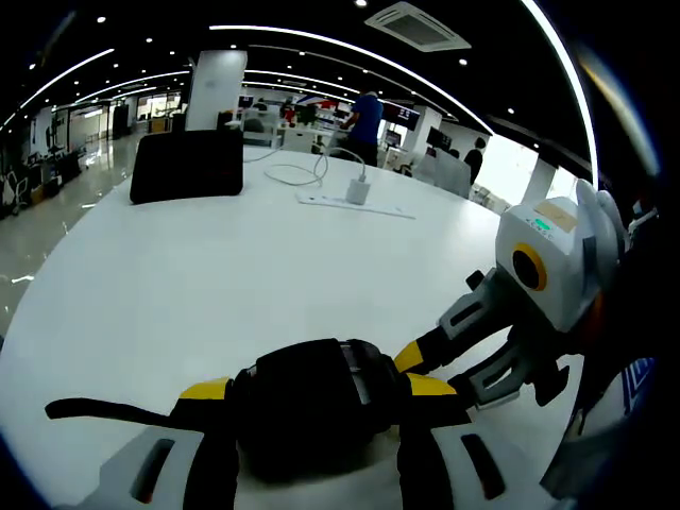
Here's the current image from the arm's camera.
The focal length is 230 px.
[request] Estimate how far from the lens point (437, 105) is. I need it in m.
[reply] 4.245 metres.
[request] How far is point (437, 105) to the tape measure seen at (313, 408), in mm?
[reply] 6723 millimetres.
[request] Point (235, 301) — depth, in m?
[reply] 0.197 metres.
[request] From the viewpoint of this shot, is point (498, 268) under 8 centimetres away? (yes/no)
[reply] No.
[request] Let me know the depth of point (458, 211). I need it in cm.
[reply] 78.7 centimetres.
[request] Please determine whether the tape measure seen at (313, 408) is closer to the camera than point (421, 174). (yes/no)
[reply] Yes.
